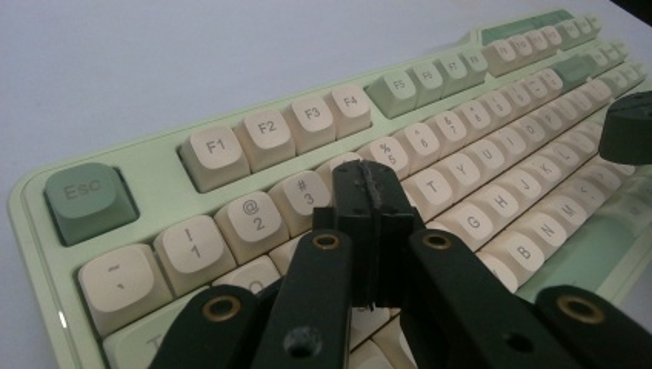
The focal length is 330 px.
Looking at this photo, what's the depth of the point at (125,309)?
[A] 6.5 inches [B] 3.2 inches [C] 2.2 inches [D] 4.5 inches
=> B
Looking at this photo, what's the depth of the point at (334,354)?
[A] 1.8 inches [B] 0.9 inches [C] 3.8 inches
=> A
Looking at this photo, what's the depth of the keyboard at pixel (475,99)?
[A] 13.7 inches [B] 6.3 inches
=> B
